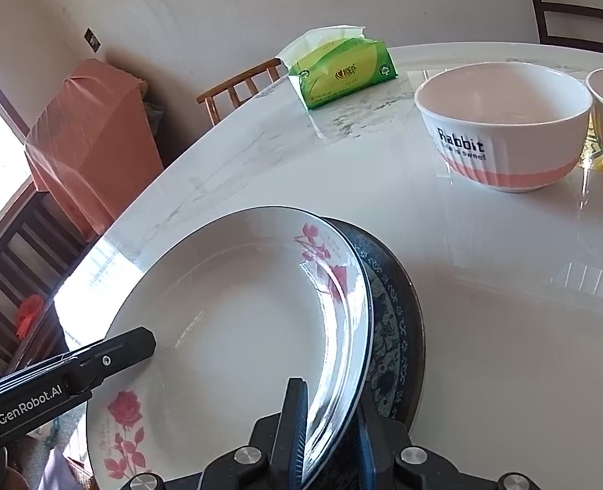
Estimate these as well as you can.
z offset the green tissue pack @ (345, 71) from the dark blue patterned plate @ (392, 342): 28.7cm.
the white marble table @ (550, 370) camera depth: 10.9cm.
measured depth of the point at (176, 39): 154.7cm.
